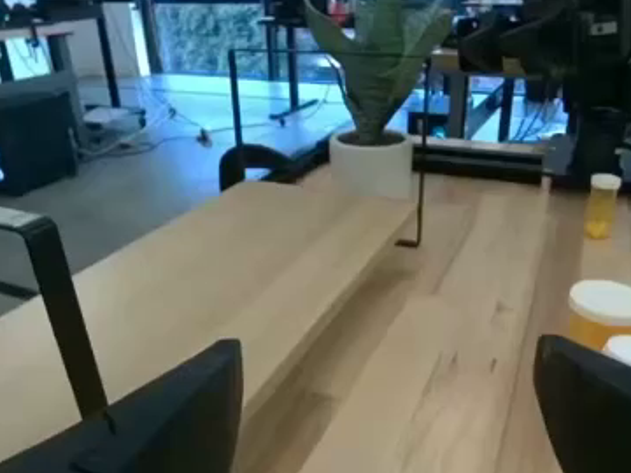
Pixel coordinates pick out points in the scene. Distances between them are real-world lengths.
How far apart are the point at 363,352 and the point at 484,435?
0.353ft

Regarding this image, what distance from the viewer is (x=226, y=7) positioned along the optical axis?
178.98 inches

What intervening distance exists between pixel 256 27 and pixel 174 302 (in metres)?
4.472

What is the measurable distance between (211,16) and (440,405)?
4706mm

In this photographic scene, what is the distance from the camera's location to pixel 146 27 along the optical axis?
4696 millimetres

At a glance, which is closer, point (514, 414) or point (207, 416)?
point (207, 416)

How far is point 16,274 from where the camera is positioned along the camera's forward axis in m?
2.377

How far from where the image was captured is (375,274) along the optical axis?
515mm

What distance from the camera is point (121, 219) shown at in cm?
286.0

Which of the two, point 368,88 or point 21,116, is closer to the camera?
point 368,88

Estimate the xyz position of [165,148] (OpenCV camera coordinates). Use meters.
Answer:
(-1.027, -0.603, 3.976)

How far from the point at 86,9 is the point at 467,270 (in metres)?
3.850

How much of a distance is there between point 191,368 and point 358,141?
60.0cm

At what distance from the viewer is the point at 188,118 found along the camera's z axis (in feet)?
14.827

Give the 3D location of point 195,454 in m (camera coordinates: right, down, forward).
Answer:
(-0.017, 0.031, 0.079)

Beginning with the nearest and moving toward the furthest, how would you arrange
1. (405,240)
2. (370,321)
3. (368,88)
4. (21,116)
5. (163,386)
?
1. (163,386)
2. (370,321)
3. (405,240)
4. (368,88)
5. (21,116)

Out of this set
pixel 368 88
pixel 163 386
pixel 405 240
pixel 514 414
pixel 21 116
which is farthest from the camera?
pixel 21 116

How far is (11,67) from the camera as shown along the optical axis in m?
3.605

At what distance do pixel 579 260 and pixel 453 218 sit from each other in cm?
14.6

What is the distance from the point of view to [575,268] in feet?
1.662

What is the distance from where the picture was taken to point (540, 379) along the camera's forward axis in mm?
101

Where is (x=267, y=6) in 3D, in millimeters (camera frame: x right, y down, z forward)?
(-360, -1735, 4383)
